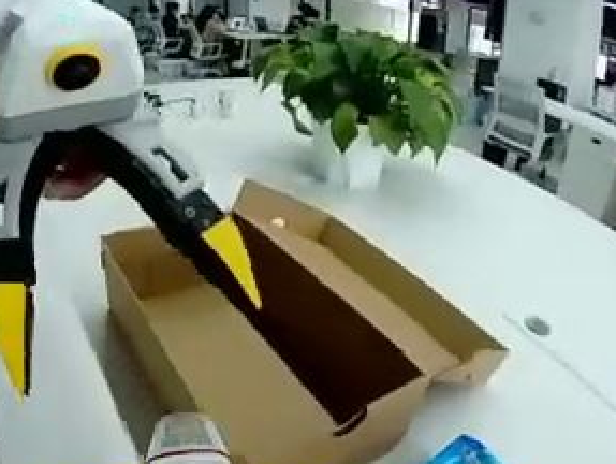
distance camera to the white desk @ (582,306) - 0.590m
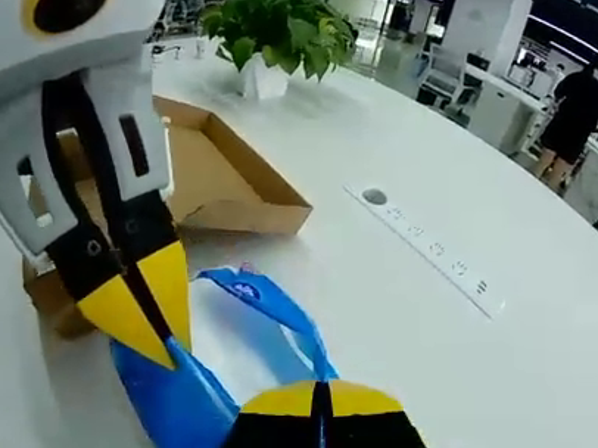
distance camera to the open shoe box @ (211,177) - 0.386m
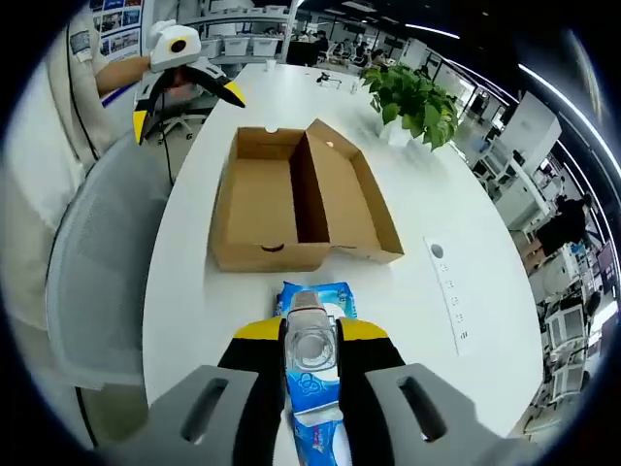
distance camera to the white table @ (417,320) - 0.313m
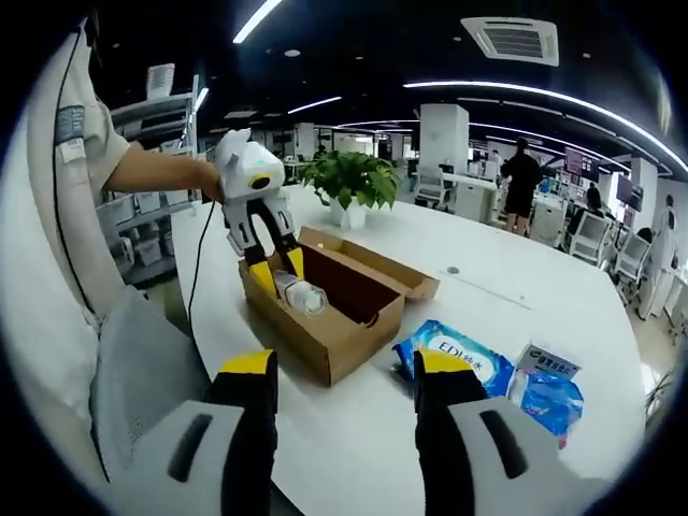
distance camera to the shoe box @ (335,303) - 0.448m
